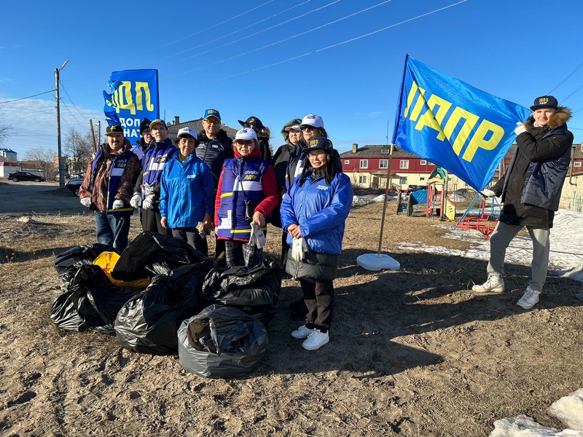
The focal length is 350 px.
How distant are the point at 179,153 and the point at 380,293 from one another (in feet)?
9.15

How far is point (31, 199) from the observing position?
17.4m

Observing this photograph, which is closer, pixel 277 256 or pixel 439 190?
pixel 277 256

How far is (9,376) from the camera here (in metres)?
2.39

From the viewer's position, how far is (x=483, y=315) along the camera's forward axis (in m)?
3.57

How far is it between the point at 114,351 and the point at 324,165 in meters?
2.16

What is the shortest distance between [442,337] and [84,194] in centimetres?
442

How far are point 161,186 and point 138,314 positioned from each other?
5.66 feet

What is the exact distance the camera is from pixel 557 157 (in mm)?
3312

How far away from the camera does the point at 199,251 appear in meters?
3.48

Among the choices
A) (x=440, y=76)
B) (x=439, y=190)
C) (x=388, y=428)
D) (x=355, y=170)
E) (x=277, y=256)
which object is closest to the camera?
(x=388, y=428)

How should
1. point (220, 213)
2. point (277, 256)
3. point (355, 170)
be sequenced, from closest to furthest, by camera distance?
point (220, 213)
point (277, 256)
point (355, 170)

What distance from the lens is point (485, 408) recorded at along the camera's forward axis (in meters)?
2.17

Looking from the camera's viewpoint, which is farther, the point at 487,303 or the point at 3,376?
the point at 487,303

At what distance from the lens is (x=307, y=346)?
9.13 ft

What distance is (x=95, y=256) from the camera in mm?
3643

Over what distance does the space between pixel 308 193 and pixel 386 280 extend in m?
2.27

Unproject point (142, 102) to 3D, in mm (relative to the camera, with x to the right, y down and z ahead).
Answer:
(-3011, -2348, 7113)

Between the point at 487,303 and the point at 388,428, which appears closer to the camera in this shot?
the point at 388,428

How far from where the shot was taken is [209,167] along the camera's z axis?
12.8 feet

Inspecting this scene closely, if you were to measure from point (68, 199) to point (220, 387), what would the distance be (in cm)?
1951

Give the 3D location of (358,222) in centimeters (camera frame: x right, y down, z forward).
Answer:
(214, 13, 1116)

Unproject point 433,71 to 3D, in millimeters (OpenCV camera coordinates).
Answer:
(1842, -1908, 4574)
